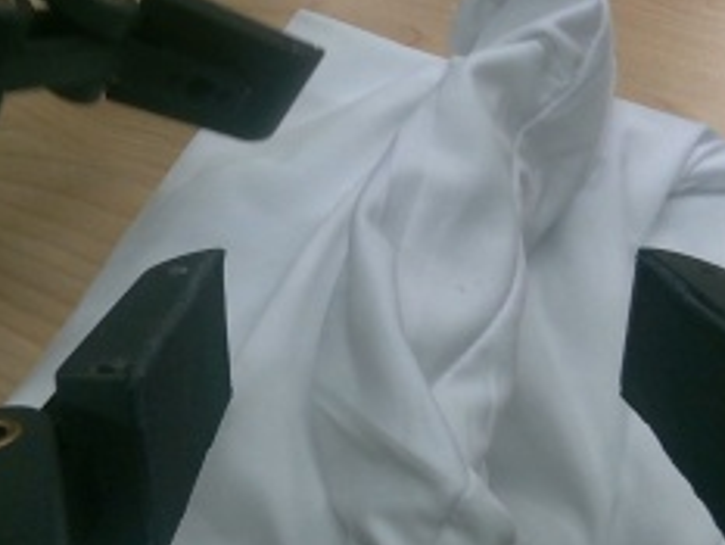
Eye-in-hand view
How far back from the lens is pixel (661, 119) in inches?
I'd say 7.6 inches.

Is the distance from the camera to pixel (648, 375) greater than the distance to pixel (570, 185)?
No

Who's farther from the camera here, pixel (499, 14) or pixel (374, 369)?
Pixel (499, 14) sits farther back.

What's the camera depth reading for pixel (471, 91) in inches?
It's roughly 5.1 inches from the lens.

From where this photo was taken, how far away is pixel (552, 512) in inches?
Estimated at 5.8 inches.

